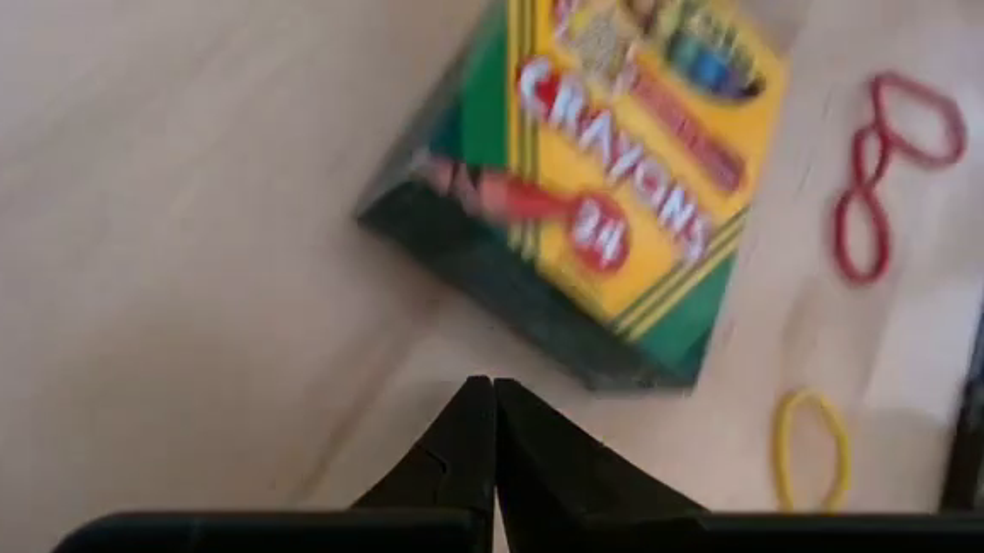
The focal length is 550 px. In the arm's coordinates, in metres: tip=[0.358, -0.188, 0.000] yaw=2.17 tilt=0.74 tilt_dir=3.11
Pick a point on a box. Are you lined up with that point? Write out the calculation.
Box: pixel (593, 179)
Spot straight below the gripper: (482, 408)
Offset right in the picture ≈ 0.005 m
Offset up in the picture ≈ 0.039 m
Picture right, in the arm's axes = (cos(yaw), sin(yaw)) = (cos(2.17), sin(2.17)) = (-0.564, 0.826)
Picture up, in the arm's axes = (-sin(yaw), cos(yaw)) = (-0.826, -0.564)
Move = offset right * picture right + offset up * picture up = 0.005 * (-0.564, 0.826) + 0.039 * (-0.826, -0.564) = (-0.035, -0.018) m
Target = tip + move = (0.358, -0.188) + (-0.035, -0.018) = (0.323, -0.206) m
Length of the move = sqrt((-0.035)^2 + (-0.018)^2) = 0.039 m
Lined up (within 0.02 m)? 0.039 >= 0.02, so no
